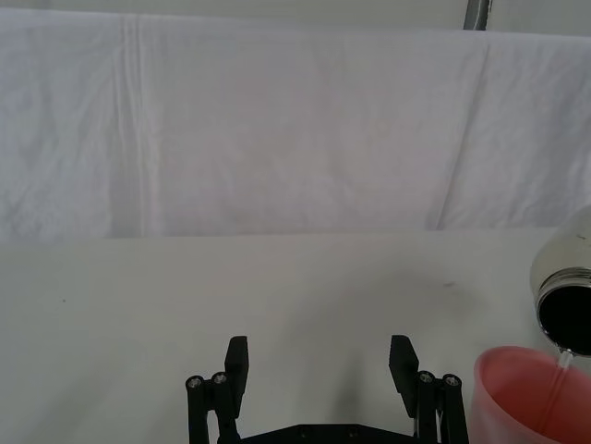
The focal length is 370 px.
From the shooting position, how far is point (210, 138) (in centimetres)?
54.0

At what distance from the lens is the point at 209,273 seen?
473 millimetres

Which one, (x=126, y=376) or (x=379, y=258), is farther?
(x=379, y=258)

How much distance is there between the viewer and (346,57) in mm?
508

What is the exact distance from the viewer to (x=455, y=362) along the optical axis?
352mm

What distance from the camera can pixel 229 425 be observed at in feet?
0.445

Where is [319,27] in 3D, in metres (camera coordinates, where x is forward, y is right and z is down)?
(0.488, 0.027, -0.261)

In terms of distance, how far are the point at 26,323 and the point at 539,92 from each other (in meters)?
0.756

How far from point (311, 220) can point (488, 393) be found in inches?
16.81

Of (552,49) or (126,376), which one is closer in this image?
(126,376)

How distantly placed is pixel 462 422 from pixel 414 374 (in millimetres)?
29

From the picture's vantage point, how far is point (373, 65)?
0.517 metres

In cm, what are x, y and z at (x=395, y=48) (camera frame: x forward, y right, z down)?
(50.9, 13.6, -24.3)

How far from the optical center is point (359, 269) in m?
0.491

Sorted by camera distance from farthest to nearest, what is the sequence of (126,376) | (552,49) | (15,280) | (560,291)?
(552,49) → (15,280) → (126,376) → (560,291)

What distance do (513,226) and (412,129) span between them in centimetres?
29.7

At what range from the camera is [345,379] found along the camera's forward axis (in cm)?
32.8

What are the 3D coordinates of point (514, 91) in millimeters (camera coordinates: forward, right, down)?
(564, 336, -204)

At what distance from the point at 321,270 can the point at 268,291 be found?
0.084 meters

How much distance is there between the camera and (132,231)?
59.2 centimetres

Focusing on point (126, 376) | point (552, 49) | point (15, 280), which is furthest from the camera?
point (552, 49)

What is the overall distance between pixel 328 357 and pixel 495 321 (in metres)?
0.199

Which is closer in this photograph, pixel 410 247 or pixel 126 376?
pixel 126 376
